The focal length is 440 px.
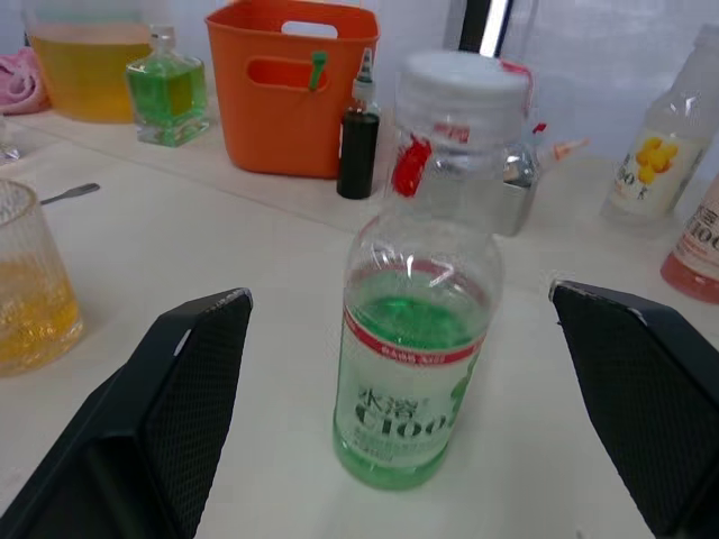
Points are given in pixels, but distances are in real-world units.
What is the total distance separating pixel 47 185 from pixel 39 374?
25.4 cm

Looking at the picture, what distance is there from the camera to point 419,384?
169 mm

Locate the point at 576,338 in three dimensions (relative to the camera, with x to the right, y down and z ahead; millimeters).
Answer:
(46, 16, 93)

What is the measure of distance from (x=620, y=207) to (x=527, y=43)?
0.436m

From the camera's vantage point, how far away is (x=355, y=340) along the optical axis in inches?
6.87

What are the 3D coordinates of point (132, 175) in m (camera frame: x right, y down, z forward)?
(-0.242, -0.094, 0.465)

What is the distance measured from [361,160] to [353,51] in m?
0.101

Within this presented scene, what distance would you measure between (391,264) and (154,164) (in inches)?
16.95

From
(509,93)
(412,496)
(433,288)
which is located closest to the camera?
(509,93)

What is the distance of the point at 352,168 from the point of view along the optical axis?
448 mm

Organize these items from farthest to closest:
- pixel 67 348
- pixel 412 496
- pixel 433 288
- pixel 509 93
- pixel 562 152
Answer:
pixel 562 152, pixel 67 348, pixel 412 496, pixel 433 288, pixel 509 93

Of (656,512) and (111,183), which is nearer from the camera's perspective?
(656,512)

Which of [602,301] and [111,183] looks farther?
[111,183]

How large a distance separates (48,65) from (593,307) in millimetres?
680

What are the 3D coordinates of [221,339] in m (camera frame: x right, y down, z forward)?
(-0.026, 0.014, 0.082)

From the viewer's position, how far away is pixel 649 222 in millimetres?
439

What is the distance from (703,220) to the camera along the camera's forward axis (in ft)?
1.173

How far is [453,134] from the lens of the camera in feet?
0.395

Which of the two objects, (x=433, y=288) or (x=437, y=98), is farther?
(x=433, y=288)

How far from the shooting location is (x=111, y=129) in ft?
1.842

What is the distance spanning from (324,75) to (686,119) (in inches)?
13.16

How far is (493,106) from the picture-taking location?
0.114 meters

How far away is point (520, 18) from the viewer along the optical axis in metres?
0.727
